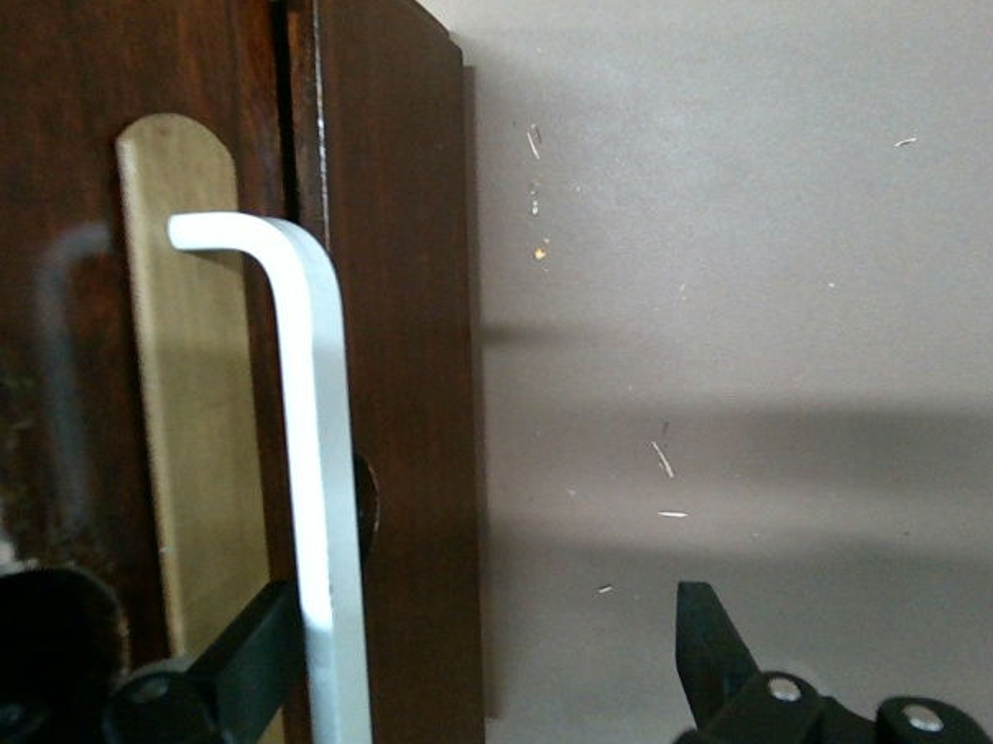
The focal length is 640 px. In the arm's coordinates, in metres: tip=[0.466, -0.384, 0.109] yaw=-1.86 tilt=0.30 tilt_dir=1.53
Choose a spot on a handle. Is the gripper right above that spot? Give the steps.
Handle: pixel (314, 450)
Spot straight below the gripper: (585, 458)
Error right in the picture ≈ -0.022 m
Error up in the picture ≈ 0.050 m
Picture right, in the arm's axes = (cos(yaw), sin(yaw)) = (cos(-1.86), sin(-1.86)) = (-0.285, -0.958)
Picture up, in the arm's axes = (-sin(yaw), cos(yaw)) = (0.958, -0.285)
Move = error right · picture right + error up · picture up = -0.022 · (-0.285, -0.958) + 0.050 · (0.958, -0.285) = (0.054, 0.007) m
Goal = tip + move = (0.466, -0.384) + (0.054, 0.007) = (0.520, -0.377) m
Length of the move = √(0.054² + 0.007²) = 0.054 m
Lined up (within 0.02 m)? 0.054 ≥ 0.02, so no
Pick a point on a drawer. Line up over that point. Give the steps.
Drawer: pixel (387, 368)
Spot straight below the gripper: (585, 458)
Error right in the picture ≈ -0.047 m
Error up in the picture ≈ 0.053 m
Picture right, in the arm's axes = (cos(yaw), sin(yaw)) = (cos(-1.86), sin(-1.86)) = (-0.285, -0.958)
Picture up, in the arm's axes = (-sin(yaw), cos(yaw)) = (0.958, -0.285)
Move = error right · picture right + error up · picture up = -0.047 · (-0.285, -0.958) + 0.053 · (0.958, -0.285) = (0.064, 0.030) m
Goal = tip + move = (0.466, -0.384) + (0.064, 0.030) = (0.530, -0.354) m
Length of the move = √(0.064² + 0.030²) = 0.071 m
Lined up before the move (within 0.02 m)? 0.071 ≥ 0.02, so no
